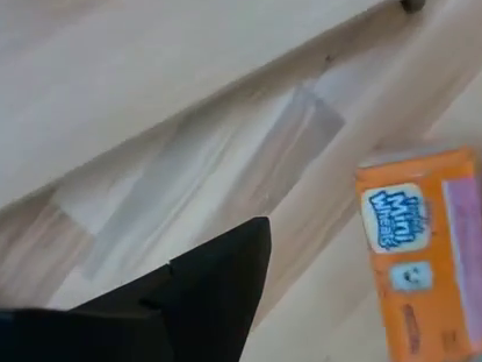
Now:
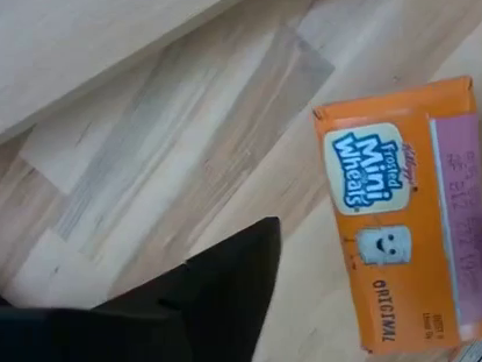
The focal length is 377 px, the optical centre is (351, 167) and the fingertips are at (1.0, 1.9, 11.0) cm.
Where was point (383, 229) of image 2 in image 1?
[409, 264]
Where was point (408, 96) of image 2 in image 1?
[425, 163]
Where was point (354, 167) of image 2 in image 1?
[386, 216]
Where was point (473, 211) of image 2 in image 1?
[477, 249]
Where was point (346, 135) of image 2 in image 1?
[380, 192]
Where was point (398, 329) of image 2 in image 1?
[422, 345]
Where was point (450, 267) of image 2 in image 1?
[461, 293]
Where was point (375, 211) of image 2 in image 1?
[402, 250]
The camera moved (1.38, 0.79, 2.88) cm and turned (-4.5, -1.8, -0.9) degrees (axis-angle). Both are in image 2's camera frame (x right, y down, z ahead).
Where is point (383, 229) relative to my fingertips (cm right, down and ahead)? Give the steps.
Same point in image 1: (409, 264)
Lens distortion: small
Corrected for the turn = (409, 264) rotated by (4.5, 1.8, 0.9) degrees = (419, 234)
Shift in x = 419 − 383 = 36 px
Pixels from centre = 419 − 351 = 68 px
Depth = (focal length × move right − pixels from centre × move ahead) ÷ shift = (377 × 1.38 − 68 × 2.88) ÷ 36 = (520.26 − 195.84) ÷ 36 = 324.42 ÷ 36 = 9.0 cm
Right of the camera = (x − centre x) × depth ÷ focal length = (383 − 351) × 9.0 ÷ 377 = 0.8 cm
Down from the camera = (y − centre y) × depth ÷ focal length = (229 − 167) × 9.0 ÷ 377 = 1.5 cm
Offset = (right, down, depth) − fingertips = (0.8, 1.5, 9.0) − (1.0, 1.9, 11.0) = (-0.2, -0.4, -2.0) cm
Would closing now pinch that exact spot? maybe
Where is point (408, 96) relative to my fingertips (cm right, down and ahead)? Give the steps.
Same point in image 1: (425, 163)
Lens distortion: small
Corrected for the turn = (425, 163) rotated by (4.5, 1.8, 0.9) degrees = (438, 134)
Shift in y = 134 − 96 = 38 px
Pixels from centre = 134 − 167 = -33 px
Depth = (focal length × move down − pixels from centre × move ahead) ÷ shift = (377 × 0.79 − (-33) × 2.88) ÷ 38 = (297.83 − (-95.04)) ÷ 38 = 392.87 ÷ 38 = 10.3 cm
Right of the camera = (x − centre x) × depth ÷ focal length = (408 − 351) × 10.3 ÷ 377 = 1.6 cm
Down from the camera = (y − centre y) × depth ÷ focal length = (96 − 167) × 10.3 ÷ 377 = -1.9 cm
Offset = (right, down, depth) − fingertips = (1.6, -1.9, 10.3) − (1.0, 1.9, 11.0) = (0.6, -3.8, -0.7) cm
Would closing now pinch that exact spot? no
